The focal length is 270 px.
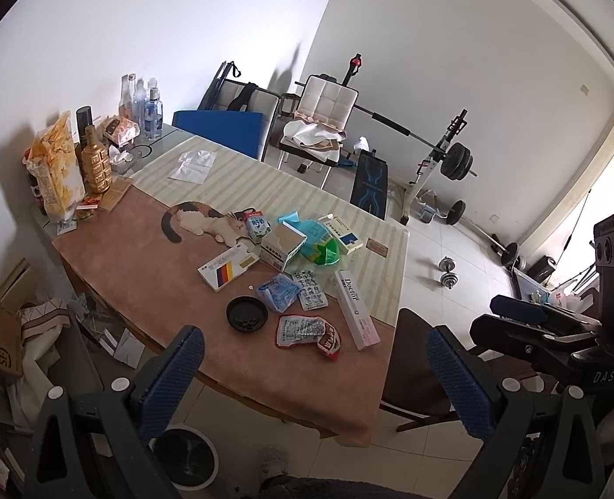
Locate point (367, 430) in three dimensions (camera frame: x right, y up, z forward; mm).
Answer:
(128, -390, 482)

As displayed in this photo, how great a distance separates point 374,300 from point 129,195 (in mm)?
774

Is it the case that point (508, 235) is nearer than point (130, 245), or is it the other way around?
point (130, 245)

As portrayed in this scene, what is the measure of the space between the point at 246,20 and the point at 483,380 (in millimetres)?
1589

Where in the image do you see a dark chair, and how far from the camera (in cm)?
(418, 372), 86.8 cm

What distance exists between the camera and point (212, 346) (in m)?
0.512

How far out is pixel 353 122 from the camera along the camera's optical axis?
2158mm

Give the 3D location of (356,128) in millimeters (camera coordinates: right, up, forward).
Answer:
(430, 1055, 2186)

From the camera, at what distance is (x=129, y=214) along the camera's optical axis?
0.639m

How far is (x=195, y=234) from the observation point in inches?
26.46

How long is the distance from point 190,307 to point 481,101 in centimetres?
235.1

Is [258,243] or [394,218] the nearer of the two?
[258,243]

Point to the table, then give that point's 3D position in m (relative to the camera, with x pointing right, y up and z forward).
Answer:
(145, 275), at (-0.377, -0.062, 0.554)

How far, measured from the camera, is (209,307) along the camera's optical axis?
0.563 metres

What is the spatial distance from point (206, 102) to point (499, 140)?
2.223 meters

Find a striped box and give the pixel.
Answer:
(227, 267)

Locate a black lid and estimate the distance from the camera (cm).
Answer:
(246, 314), 57.9 cm

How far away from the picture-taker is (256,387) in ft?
1.613

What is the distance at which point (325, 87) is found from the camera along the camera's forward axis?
164.5cm

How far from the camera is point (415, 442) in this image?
1.054 metres

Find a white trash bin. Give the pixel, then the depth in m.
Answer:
(189, 456), 0.740 m

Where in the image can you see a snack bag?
[57, 170]
